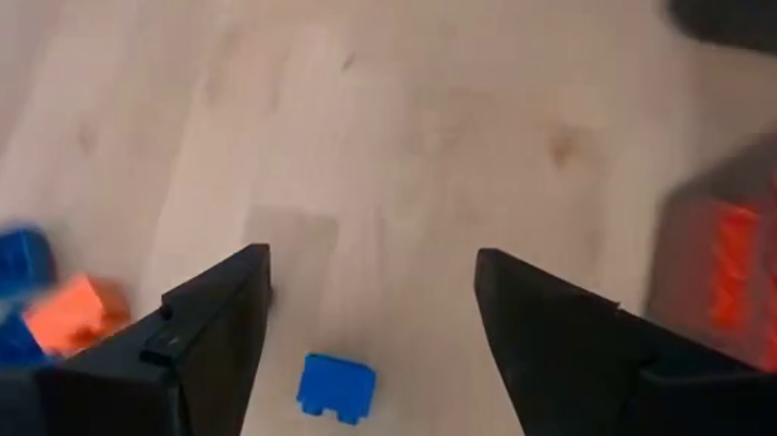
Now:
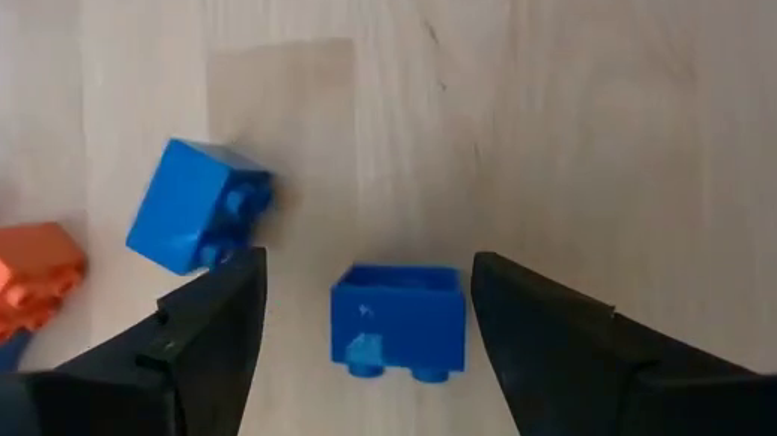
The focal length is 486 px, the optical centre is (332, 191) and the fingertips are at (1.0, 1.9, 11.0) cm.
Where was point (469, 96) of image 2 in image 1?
[395, 267]
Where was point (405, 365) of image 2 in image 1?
[336, 409]
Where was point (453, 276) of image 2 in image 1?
[368, 368]
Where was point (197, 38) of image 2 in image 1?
[248, 194]
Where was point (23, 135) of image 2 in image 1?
[109, 223]
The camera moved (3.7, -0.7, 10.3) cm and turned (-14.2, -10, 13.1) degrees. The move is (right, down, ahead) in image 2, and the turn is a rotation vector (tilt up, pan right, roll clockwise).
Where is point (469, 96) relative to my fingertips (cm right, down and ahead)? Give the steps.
Same point in image 1: (395, 267)
Lens distortion: small, but the shift is too small to rely on once the turn is undone
Estimated depth ≈ 13.9 cm
Right of the camera = (x − centre x) × depth / focal length = (469 − 332) × 13.9 / 486 = 3.9 cm
Down from the camera = (y − centre y) × depth / focal length = (96 − 191) × 13.9 / 486 = -2.7 cm
Offset = (right, down, depth) − fingertips = (3.9, -2.7, 13.9) − (1.0, 1.9, 11.0) = (2.9, -4.6, 2.9) cm
Would closing now pinch that exact spot? no
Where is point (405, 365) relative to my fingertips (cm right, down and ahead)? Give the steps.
Same point in image 1: (336, 409)
Lens distortion: small
With the camera's turn undone = (336, 409) rotated by (14.2, 10, -13.1) degrees = (452, 265)
Parallax in y = 265 − 365 = -100 px
Pixels from centre = 265 − 191 = 74 px
Depth = (focal length × move down − pixels from centre × move ahead) / parallax = (486 × (-0.7) − 74 × 10.3) / (-100) = (-340.2 − 762.2) / (-100) = -1102.4 / (-100) = 11.0 cm
Right of the camera = (x − centre x) × depth / focal length = (405 − 332) × 11.0 / 486 = 1.7 cm
Down from the camera = (y − centre y) × depth / focal length = (365 − 191) × 11.0 / 486 = 3.9 cm
Offset = (right, down, depth) − fingertips = (1.7, 3.9, 11.0) − (1.0, 1.9, 11.0) = (0.7, 2.0, 0.0) cm
Would closing now pinch that exact spot? no
